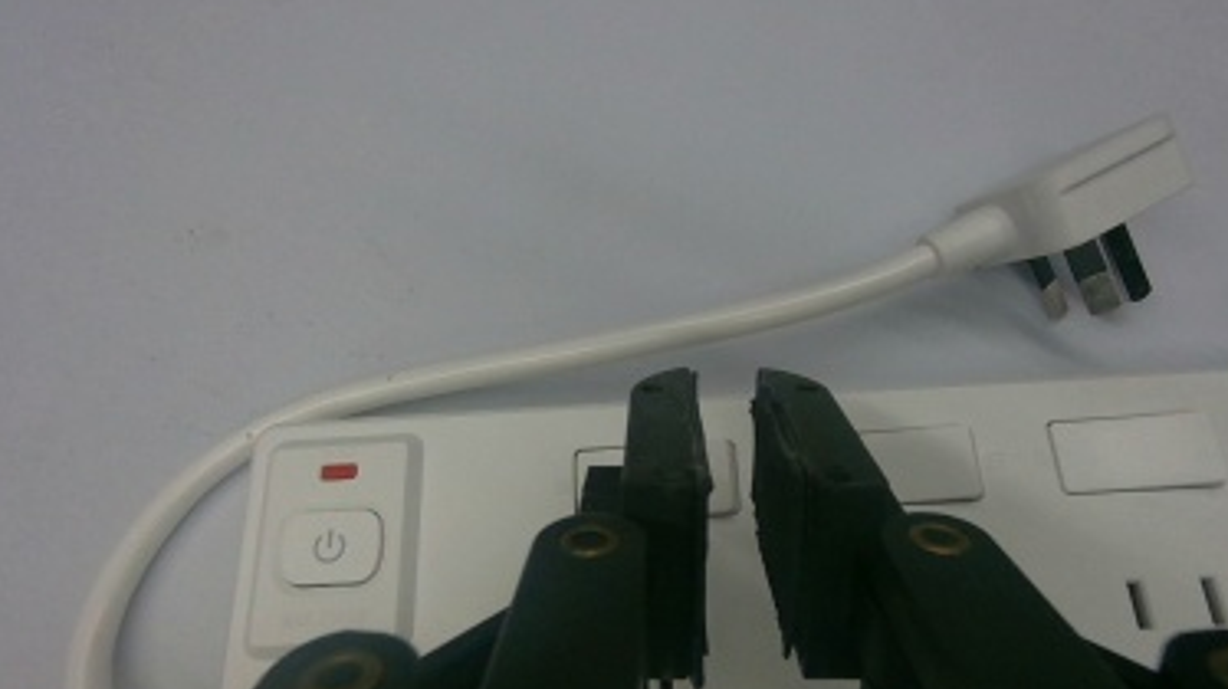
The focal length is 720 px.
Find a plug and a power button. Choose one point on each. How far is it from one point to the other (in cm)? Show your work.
Plug: pixel (1062, 211), depth ≈ 13.8 cm
Power button: pixel (333, 539), depth ≈ 12.7 cm
Offset across the image ≈ 14.9 cm
Depth offset = 13.8 - 12.7 = 1.1 cm
Straight-line distance = √(offset across the image² + depth offset²) = √(14.9² + 1.1²) = 14.9 cm
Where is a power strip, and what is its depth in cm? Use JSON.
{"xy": [1157, 487], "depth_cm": 12.6}
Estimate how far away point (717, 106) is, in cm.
19.1
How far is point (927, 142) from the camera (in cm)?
18.5
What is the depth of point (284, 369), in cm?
16.8
